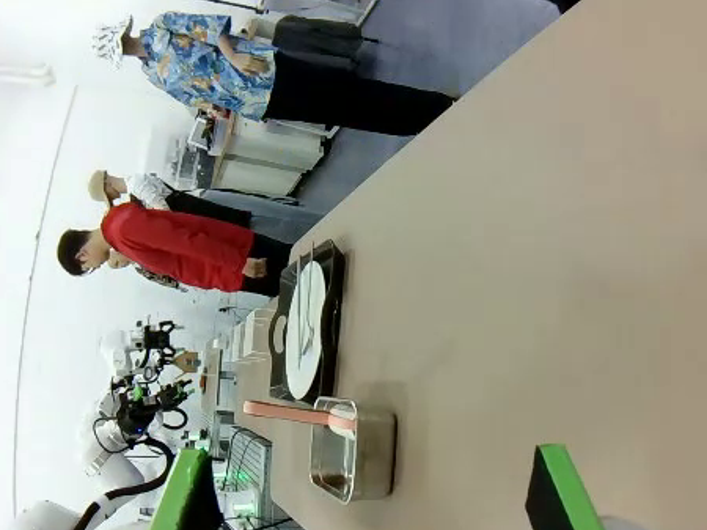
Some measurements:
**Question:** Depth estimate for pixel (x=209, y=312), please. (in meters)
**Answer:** 4.643 m

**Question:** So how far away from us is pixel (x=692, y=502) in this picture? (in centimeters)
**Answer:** 27.0 cm

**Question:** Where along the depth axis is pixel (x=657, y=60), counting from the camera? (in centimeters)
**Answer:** 35.5 cm

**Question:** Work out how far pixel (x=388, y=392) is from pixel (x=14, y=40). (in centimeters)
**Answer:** 476.5 cm

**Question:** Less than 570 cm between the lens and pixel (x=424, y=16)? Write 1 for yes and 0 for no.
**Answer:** 1

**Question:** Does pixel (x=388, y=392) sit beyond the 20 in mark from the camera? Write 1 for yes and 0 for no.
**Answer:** 1

